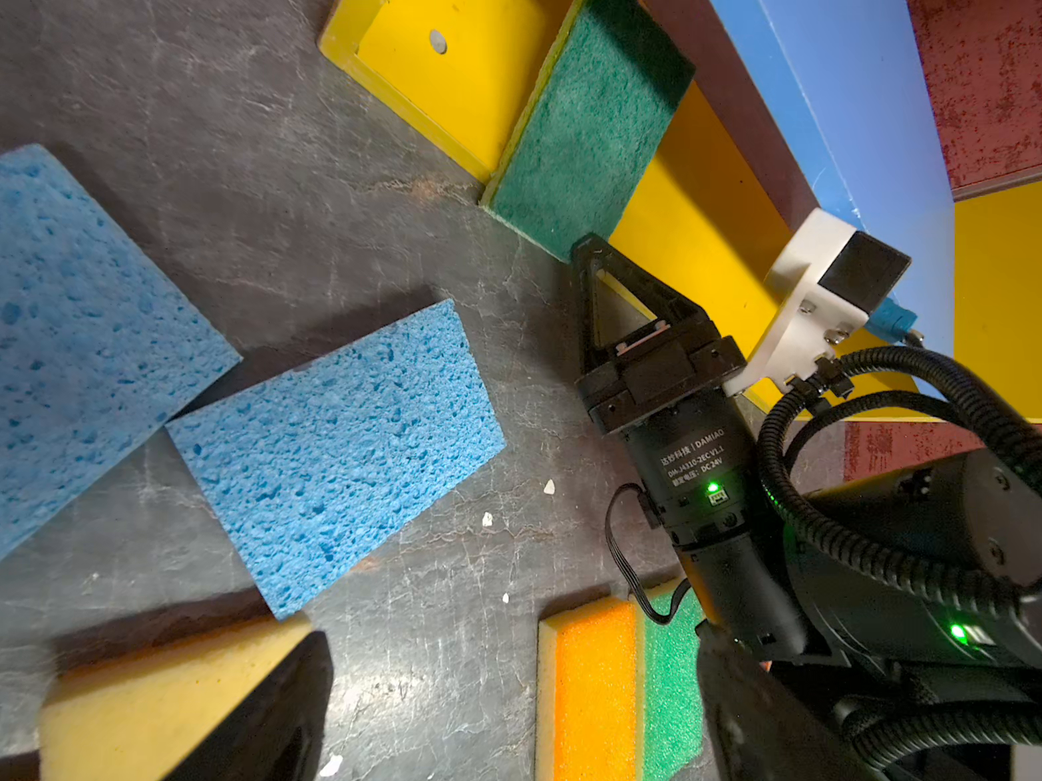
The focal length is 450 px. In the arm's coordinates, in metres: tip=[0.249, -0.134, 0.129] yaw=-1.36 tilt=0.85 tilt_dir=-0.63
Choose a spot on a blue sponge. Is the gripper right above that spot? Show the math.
Blue sponge: at (322, 456)
Where the gripper would land: (332, 550)
Gap right in the image ≈ -0.004 m
Gap up in the image ≈ 0.035 m
Image right, in the arm's axes = (cos(yaw), sin(yaw)) = (cos(-1.36), sin(-1.36)) = (0.209, -0.978)
Image up, in the arm's axes = (-sin(yaw), cos(yaw)) = (0.978, 0.209)
Move = gap right × image right + gap up × image up = -0.004 × (0.209, -0.978) + 0.035 × (0.978, 0.209) = (0.033, 0.011) m
Target = tip + move = (0.249, -0.134) + (0.033, 0.011) = (0.282, -0.123) m
Distance to move = √(0.033² + 0.011²) = 0.035 m
Lined up (within 0.02 m)? 0.035 ≥ 0.02, so no
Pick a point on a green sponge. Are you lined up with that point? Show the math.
Green sponge: at (615, 76)
Where the gripper would land: (332, 550)
Gap right in the image ≈ 0.127 m
Gap up in the image ≈ 0.218 m
Image right, in the arm's axes = (cos(yaw), sin(yaw)) = (cos(-1.36), sin(-1.36)) = (0.209, -0.978)
Image up, in the arm's axes = (-sin(yaw), cos(yaw)) = (0.978, 0.209)
Move = gap right × image right + gap up × image up = 0.127 × (0.209, -0.978) + 0.218 × (0.978, 0.209) = (0.240, -0.079) m
Target = tip + move = (0.249, -0.134) + (0.240, -0.079) = (0.489, -0.213) m
Distance to move = √(0.240² + (-0.079)²) = 0.253 m
Lined up (within 0.02 m)? 0.253 ≥ 0.02, so no
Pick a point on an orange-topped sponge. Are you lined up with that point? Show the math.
Orange-topped sponge: at (588, 636)
Where the gripper would land: (332, 550)
Gap right in the image ≈ 0.146 m
Gap up in the image ≈ -0.069 m
Image right, in the arm's axes = (cos(yaw), sin(yaw)) = (cos(-1.36), sin(-1.36)) = (0.209, -0.978)
Image up, in the arm's axes = (-sin(yaw), cos(yaw)) = (0.978, 0.209)
Move = gap right × image right + gap up × image up = 0.146 × (0.209, -0.978) + (-0.069) × (0.978, 0.209) = (-0.037, -0.157) m
Target = tip + move = (0.249, -0.134) + (-0.037, -0.157) = (0.212, -0.291) m
Distance to move = √((-0.037)² + (-0.157)²) = 0.161 m
Lined up (within 0.02 m)? 0.161 ≥ 0.02, so no
